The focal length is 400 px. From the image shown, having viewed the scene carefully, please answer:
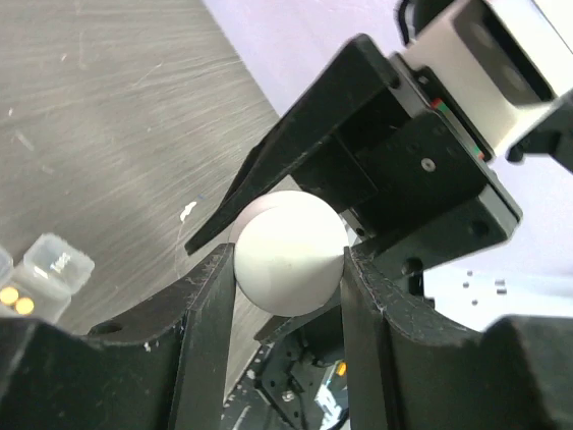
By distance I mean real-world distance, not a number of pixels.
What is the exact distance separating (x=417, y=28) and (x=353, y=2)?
1.304 ft

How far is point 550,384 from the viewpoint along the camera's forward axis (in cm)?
3.2

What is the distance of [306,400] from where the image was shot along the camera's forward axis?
0.40 m

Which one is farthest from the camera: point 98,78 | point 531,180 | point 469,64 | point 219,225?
point 531,180

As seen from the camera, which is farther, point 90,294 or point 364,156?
point 90,294

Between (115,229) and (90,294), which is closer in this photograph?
(90,294)

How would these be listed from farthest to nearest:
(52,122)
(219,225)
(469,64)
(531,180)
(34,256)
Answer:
1. (531,180)
2. (52,122)
3. (34,256)
4. (219,225)
5. (469,64)

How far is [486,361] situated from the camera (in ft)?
0.12

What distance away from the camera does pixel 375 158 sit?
0.18 m

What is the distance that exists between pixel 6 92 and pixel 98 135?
2.87 inches

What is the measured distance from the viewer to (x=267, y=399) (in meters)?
0.38

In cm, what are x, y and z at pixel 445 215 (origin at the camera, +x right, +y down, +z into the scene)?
(6.7, 0.0, 16.6)

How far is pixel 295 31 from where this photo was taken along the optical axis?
59.8 centimetres

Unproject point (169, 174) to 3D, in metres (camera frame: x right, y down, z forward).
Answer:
(-0.117, -0.040, 0.402)

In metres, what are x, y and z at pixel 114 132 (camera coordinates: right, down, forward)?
(-0.160, -0.076, 0.371)

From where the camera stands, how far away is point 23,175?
0.960ft

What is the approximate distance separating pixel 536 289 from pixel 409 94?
0.28 metres

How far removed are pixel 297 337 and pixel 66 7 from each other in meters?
0.41

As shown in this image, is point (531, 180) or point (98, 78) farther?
point (531, 180)

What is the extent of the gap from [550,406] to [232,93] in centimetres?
55.9

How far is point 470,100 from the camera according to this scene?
0.15 m

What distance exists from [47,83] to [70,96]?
0.02m

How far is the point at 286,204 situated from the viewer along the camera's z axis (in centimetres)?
14.0
